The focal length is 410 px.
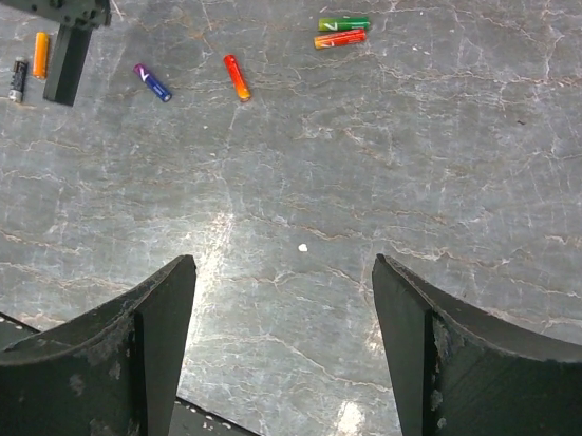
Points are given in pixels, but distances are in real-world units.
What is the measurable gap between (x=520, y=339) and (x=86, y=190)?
0.371 metres

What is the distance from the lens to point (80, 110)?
0.378 metres

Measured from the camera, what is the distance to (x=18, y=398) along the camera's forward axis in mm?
51

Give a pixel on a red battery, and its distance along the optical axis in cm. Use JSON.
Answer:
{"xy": [237, 77], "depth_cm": 35.4}

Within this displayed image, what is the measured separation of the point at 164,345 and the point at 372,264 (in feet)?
0.785

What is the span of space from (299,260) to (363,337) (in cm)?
7.9

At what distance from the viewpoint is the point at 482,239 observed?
1.059ft

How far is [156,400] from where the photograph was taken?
105 mm

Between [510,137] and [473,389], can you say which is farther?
[510,137]

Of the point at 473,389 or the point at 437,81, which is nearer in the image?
the point at 473,389

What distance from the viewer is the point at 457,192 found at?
1.081 ft

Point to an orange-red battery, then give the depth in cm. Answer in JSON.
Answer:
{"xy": [340, 38], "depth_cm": 34.8}

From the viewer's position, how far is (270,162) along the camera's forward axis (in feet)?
1.150

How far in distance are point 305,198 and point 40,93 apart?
273 mm

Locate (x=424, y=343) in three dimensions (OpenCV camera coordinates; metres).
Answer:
(0.031, 0.029, 0.096)

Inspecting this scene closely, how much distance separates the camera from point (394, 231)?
0.331 meters

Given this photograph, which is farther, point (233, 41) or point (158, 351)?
point (233, 41)

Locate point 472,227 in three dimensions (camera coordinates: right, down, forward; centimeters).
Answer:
(14.3, 0.7, 32.5)

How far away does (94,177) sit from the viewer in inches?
14.47
